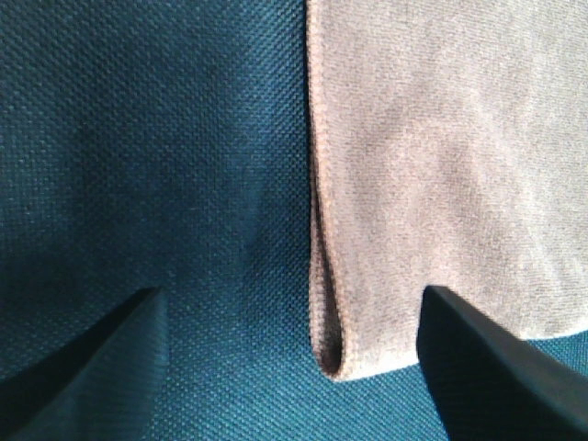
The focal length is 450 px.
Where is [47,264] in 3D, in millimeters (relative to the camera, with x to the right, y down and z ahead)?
(-65, 17, 121)

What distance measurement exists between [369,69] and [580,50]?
0.103m

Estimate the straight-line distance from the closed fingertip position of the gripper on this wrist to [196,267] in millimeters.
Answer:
35

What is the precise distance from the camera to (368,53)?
152 mm

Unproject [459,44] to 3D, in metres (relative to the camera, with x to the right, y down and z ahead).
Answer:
(0.061, -0.056, 0.165)

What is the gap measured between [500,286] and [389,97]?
93 mm

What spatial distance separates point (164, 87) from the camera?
12.7cm

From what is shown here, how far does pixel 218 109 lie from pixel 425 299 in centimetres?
7.8

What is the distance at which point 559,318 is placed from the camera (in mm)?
202

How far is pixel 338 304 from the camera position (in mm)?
150

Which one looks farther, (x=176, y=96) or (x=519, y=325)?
(x=519, y=325)

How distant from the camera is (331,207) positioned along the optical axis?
148 millimetres

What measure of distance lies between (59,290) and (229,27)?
87 mm

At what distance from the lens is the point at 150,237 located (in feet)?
0.427

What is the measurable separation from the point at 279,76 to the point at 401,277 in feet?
0.276

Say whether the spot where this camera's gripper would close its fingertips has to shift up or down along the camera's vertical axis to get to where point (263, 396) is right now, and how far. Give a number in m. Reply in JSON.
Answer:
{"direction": "down", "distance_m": 0.033}

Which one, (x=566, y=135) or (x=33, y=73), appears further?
(x=566, y=135)

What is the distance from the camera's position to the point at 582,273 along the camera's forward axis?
20.7 centimetres

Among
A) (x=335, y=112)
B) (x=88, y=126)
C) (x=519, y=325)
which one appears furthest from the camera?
(x=519, y=325)

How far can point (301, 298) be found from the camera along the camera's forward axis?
152mm

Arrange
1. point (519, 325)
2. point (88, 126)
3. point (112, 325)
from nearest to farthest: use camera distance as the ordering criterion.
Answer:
point (112, 325) < point (88, 126) < point (519, 325)

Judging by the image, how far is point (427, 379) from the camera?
0.115m

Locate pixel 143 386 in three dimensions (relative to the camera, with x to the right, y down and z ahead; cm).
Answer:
(-3.3, 4.2, 10.3)

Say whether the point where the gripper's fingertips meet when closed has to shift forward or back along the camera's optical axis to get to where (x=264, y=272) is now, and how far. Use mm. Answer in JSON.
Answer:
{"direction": "forward", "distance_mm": 25}

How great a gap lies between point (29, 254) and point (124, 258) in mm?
23

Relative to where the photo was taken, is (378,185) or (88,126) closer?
(88,126)

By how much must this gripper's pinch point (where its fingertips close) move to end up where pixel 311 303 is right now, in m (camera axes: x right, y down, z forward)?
(0.007, 0.003, 0.030)
